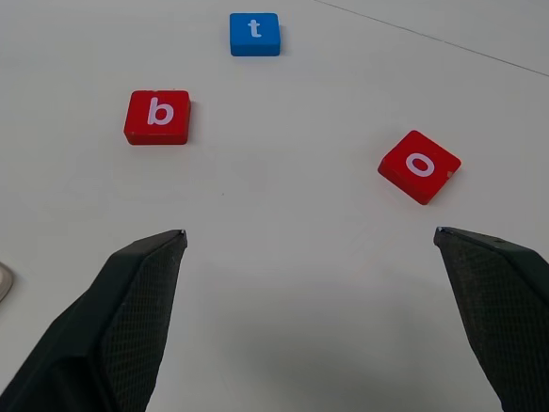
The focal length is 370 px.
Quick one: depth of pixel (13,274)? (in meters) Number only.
0.158
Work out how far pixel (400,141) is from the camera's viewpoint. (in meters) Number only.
0.195
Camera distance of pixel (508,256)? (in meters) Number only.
0.075
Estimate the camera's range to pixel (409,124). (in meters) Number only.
0.214
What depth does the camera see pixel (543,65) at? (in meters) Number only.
0.247
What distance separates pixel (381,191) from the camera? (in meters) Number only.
0.192
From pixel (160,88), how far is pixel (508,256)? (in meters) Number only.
0.198
